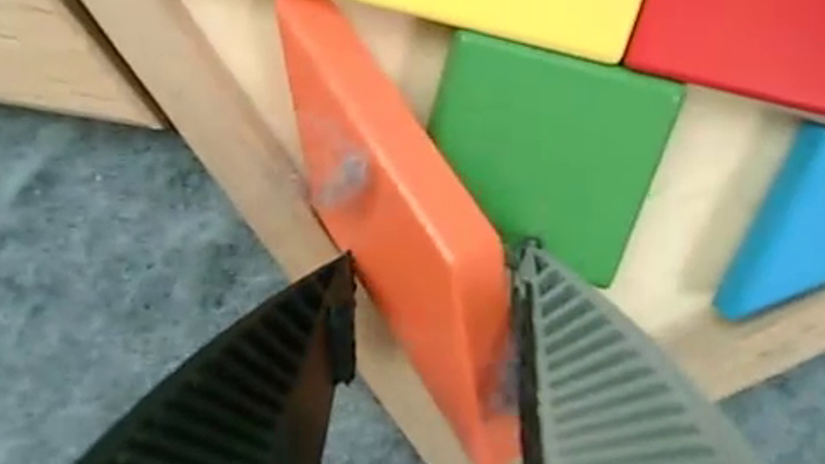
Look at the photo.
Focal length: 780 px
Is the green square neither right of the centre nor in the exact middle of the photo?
No
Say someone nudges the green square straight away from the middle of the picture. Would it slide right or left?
Right
